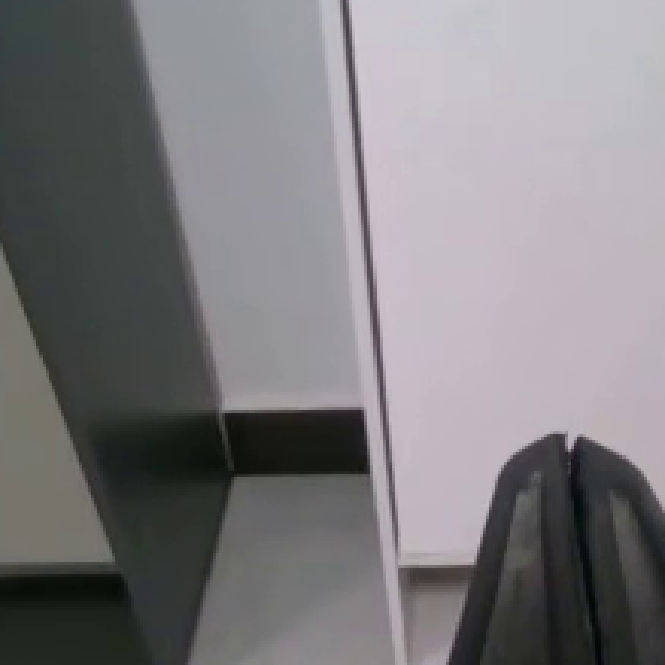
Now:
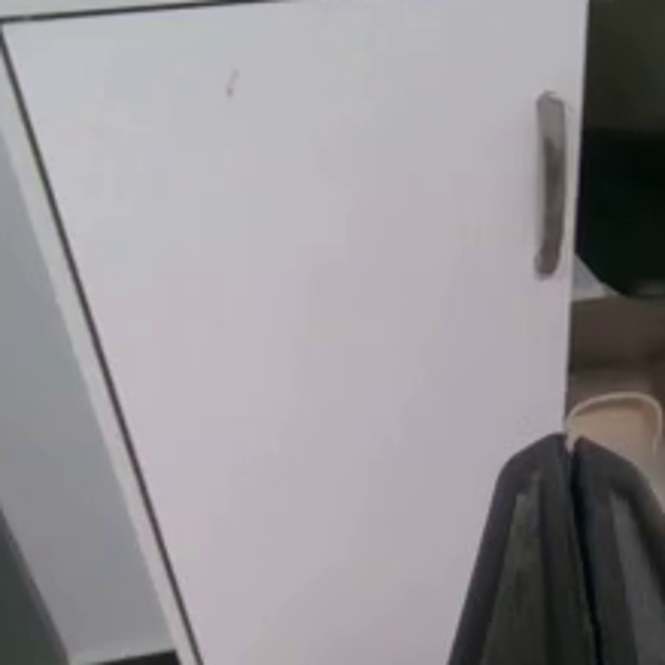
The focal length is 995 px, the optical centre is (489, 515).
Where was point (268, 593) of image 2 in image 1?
[466, 194]
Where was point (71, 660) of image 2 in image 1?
[225, 402]
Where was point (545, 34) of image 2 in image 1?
out of view
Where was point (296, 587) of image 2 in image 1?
[500, 191]
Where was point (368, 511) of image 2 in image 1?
[607, 81]
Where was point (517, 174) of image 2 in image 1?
out of view
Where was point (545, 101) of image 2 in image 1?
out of view
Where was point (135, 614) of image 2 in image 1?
[298, 358]
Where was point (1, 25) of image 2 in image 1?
out of view
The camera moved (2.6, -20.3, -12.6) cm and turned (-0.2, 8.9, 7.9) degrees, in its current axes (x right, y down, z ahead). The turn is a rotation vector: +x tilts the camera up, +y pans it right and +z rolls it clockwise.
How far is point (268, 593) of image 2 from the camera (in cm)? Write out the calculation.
In image 1: (466, 194)
Lens distortion: small
Without the rotation = (466, 194) rotated by (0.2, -8.9, -7.9) degrees = (264, 201)
Parallax in y = 201 - 593 = -392 px
Pixels from centre = 201 - 515 = -314 px
Depth = (focal length * move down - pixels from centre * move ahead) / parallax = (995 * (-20.3) - (-314) * (-12.6)) / (-392) = (-20198.5 - 3956.4) / (-392) = -24154.9 / (-392) = 61.6 cm
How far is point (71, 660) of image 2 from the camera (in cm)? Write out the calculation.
In image 1: (225, 402)
Lens distortion: small
Without the rotation = (225, 402) rotated by (0.2, -8.9, -7.9) degrees = (37, 443)
Parallax in y = 443 - 660 = -217 px
Pixels from centre = 443 - 515 = -72 px
Depth = (focal length * move down - pixels from centre * move ahead) / parallax = (995 * (-20.3) - (-72) * (-12.6)) / (-217) = (-20198.5 - 907.2) / (-217) = -21105.7 / (-217) = 97.3 cm
